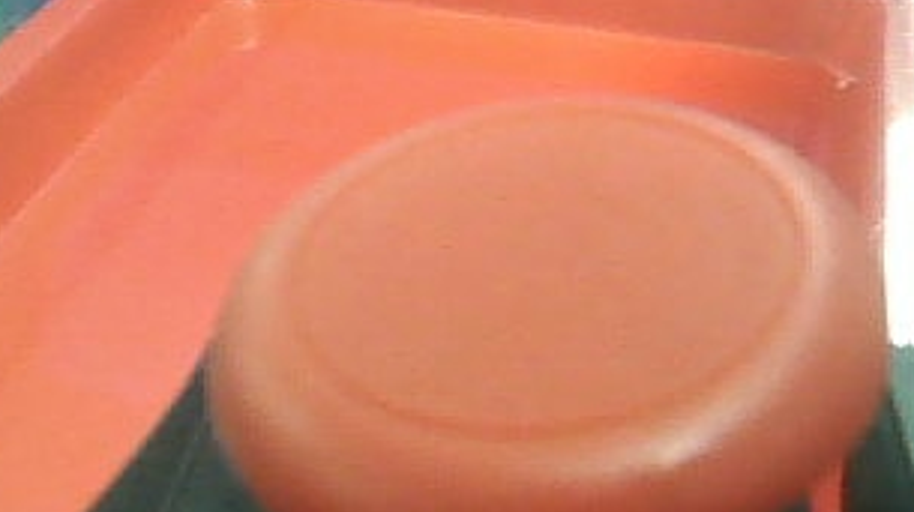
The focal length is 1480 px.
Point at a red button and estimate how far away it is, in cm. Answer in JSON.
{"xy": [555, 342], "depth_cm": 8.4}
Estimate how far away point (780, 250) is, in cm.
9.0
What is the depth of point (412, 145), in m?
0.10
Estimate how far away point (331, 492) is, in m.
0.08
